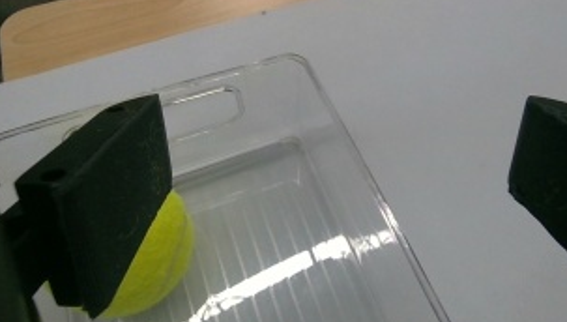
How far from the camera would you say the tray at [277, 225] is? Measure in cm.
23.6
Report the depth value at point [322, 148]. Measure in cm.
25.2
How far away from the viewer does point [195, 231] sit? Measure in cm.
23.6
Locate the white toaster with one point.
Not in the image.
